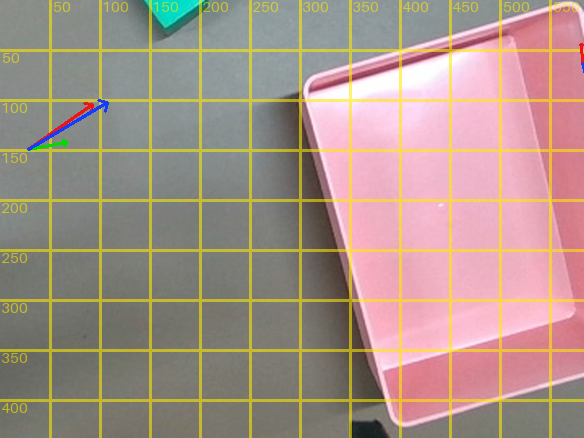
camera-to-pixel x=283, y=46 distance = 618 mm.
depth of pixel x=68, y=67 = 592 mm.
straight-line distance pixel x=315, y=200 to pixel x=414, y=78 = 154 mm.
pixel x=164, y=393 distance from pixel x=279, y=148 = 283 mm.
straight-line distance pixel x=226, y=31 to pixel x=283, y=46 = 58 mm.
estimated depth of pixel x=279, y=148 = 632 mm.
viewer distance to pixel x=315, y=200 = 644 mm.
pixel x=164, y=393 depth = 653 mm.
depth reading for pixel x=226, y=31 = 608 mm.
